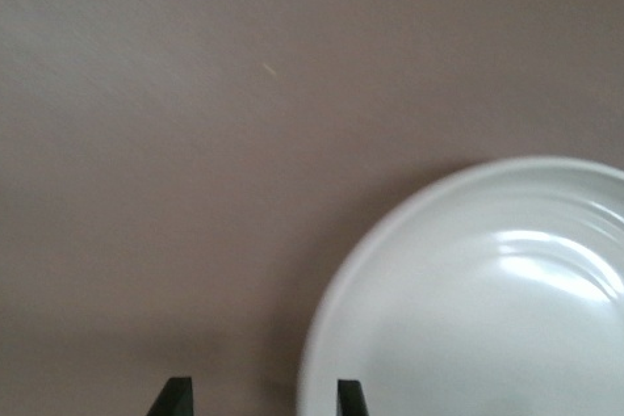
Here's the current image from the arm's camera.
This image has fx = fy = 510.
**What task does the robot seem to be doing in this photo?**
It seems to be positioning its gripper near the edge of a plate, perhaps to pick it up.

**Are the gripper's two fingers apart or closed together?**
The two fingers are apart, so the gripper is open.

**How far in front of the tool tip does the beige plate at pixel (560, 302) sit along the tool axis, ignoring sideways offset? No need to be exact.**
6cm

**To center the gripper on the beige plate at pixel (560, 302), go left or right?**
Right

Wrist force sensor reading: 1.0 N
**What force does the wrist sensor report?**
1.0 N

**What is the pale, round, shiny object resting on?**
A brownish surface

